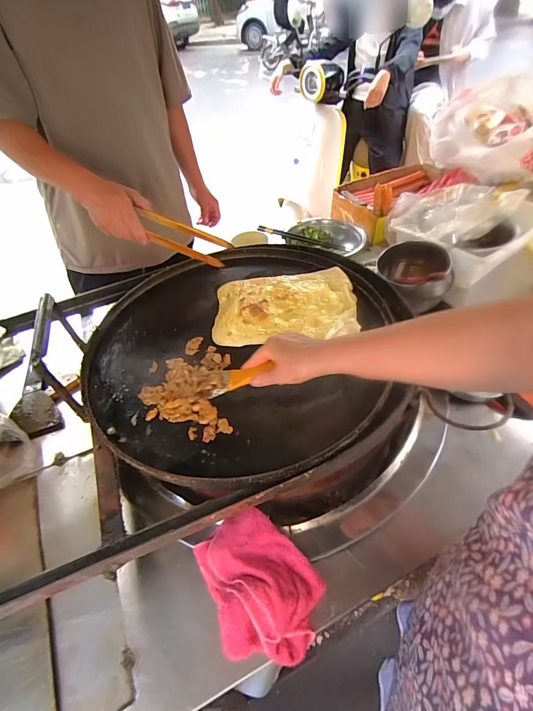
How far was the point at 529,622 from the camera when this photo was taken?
192 mm

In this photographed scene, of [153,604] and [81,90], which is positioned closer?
[153,604]

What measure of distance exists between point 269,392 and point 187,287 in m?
0.332

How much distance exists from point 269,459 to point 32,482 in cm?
37.6

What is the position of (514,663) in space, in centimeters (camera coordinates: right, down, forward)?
(13.1, 16.3, 18.7)

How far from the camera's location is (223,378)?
0.566 metres

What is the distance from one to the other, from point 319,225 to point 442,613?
2.978ft

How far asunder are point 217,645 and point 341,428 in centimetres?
30.8

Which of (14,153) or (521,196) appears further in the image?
(521,196)

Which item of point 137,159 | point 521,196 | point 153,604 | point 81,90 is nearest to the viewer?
point 153,604

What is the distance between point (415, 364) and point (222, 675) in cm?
40.9

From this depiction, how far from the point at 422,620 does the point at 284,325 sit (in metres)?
0.454

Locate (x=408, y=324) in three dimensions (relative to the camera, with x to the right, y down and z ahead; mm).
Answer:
(158, -35, 394)

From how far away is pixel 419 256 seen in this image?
30.72 inches

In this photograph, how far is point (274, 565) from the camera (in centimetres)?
44.6

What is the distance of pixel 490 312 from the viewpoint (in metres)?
0.346

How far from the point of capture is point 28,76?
2.126ft

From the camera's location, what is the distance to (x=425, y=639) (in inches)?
12.01

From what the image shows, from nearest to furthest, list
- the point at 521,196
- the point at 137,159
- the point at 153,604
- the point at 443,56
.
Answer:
the point at 153,604
the point at 521,196
the point at 137,159
the point at 443,56

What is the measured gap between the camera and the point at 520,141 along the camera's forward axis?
35.37 inches

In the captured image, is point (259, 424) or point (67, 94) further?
point (67, 94)

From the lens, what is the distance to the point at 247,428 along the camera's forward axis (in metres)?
0.526

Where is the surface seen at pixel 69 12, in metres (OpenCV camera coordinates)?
(-0.357, -0.624, 0.644)
